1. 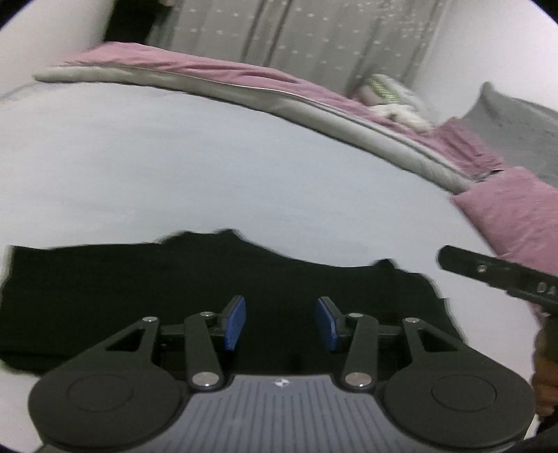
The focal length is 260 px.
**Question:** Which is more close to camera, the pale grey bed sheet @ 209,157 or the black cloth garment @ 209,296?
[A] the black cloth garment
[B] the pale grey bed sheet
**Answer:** A

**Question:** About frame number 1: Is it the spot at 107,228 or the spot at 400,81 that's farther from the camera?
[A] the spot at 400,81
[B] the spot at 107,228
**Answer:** A

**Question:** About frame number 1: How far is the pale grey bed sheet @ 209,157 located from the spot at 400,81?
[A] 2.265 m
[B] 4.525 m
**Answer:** A

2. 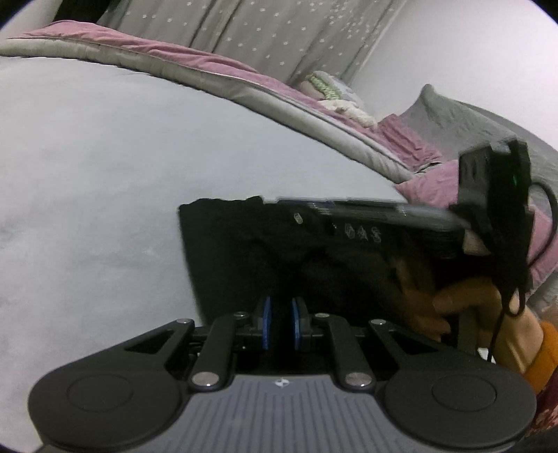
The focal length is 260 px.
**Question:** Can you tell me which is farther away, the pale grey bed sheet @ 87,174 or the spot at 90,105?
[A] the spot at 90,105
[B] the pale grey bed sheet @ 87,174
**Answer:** A

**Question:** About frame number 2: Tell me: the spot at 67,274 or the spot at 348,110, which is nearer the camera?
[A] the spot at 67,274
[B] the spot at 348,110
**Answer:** A

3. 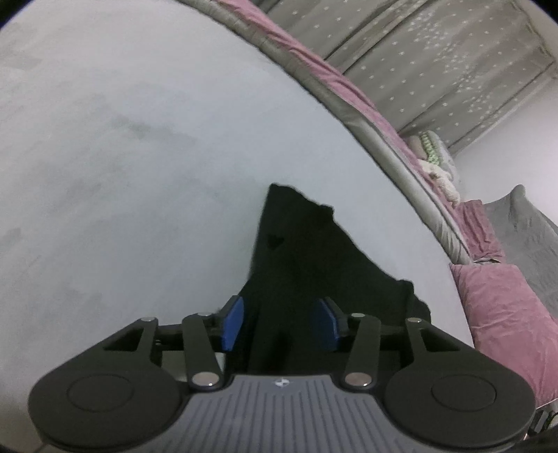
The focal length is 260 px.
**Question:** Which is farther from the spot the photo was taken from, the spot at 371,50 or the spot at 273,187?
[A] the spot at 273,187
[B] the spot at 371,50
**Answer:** B

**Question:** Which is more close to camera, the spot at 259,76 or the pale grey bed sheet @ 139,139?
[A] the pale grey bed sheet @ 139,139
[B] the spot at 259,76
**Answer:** A

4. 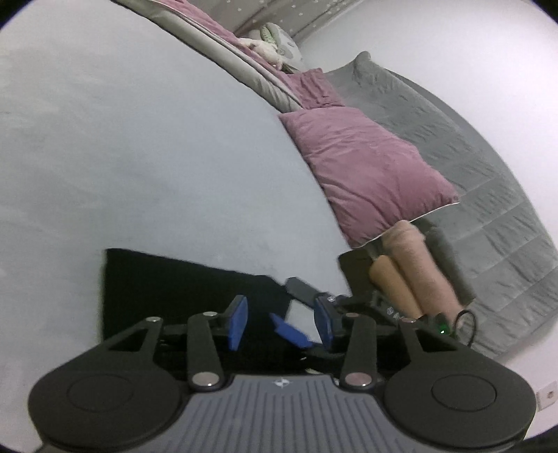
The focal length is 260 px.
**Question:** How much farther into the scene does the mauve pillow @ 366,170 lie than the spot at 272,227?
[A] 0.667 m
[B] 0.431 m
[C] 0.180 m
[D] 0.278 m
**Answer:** D

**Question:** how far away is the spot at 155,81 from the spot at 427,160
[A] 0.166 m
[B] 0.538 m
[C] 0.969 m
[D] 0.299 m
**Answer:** C

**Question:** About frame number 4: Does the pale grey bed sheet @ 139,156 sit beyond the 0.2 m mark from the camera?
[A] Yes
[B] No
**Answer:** A

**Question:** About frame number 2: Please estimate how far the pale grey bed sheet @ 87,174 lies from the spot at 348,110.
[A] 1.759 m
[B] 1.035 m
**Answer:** B

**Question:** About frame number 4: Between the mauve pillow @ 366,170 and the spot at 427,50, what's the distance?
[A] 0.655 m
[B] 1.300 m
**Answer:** B

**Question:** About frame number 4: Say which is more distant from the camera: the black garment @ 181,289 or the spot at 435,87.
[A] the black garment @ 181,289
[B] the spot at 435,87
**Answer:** B

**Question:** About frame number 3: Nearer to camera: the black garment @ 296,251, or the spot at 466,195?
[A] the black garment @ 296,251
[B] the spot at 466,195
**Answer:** A

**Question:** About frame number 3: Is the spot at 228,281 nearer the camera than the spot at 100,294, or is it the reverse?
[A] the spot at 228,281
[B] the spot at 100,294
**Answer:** B

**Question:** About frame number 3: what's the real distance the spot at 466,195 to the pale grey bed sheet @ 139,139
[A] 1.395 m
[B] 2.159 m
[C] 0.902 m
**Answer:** B

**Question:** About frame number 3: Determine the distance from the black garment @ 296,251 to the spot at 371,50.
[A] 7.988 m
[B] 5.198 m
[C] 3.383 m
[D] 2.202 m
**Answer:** D

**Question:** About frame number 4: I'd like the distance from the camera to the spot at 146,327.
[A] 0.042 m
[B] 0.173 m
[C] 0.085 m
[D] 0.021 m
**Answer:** C

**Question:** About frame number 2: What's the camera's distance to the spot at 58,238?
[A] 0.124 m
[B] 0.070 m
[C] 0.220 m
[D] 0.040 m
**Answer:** A

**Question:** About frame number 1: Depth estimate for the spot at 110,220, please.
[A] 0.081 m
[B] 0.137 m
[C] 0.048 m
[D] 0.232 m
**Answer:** D

